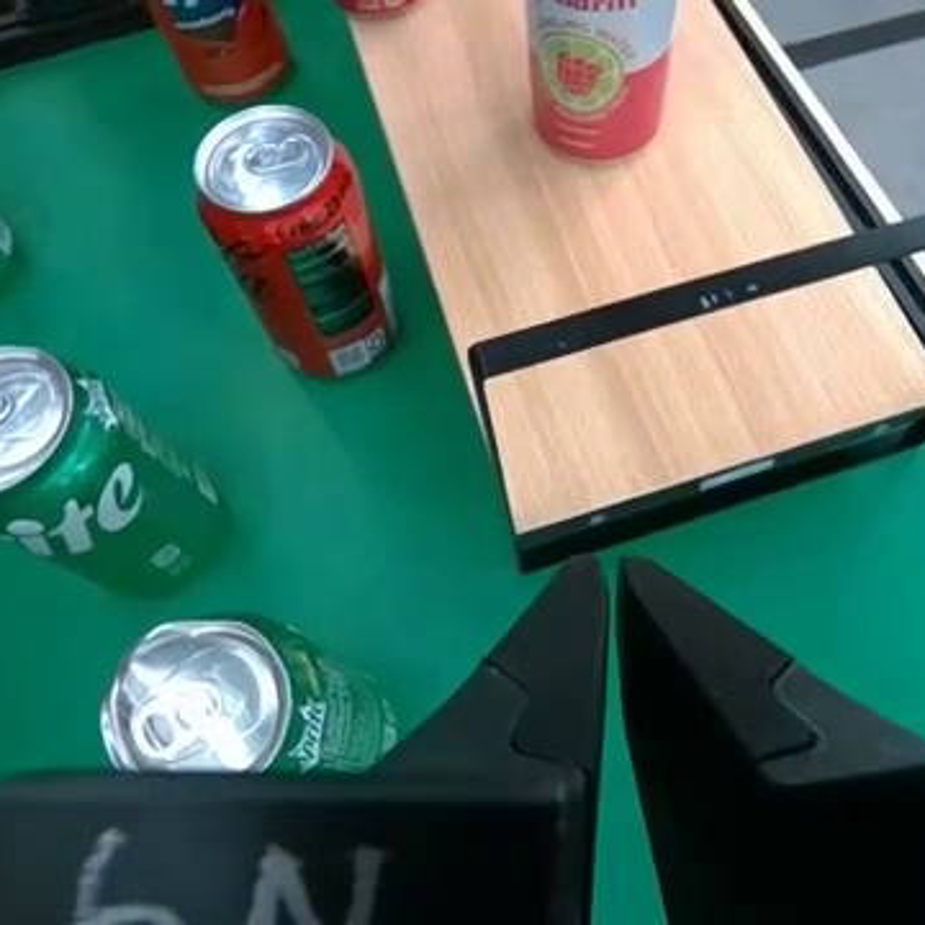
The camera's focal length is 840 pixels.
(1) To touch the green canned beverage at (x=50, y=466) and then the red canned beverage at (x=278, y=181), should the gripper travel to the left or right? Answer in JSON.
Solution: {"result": "right"}
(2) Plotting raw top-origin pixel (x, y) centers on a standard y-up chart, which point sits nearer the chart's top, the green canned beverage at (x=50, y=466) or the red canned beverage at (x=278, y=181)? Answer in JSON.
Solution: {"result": "the green canned beverage"}
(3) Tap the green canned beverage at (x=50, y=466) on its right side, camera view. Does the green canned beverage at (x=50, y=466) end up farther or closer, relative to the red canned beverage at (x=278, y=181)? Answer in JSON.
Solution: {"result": "farther"}
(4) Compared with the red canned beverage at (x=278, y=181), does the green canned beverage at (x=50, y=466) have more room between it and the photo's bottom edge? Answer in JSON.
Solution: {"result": "no"}
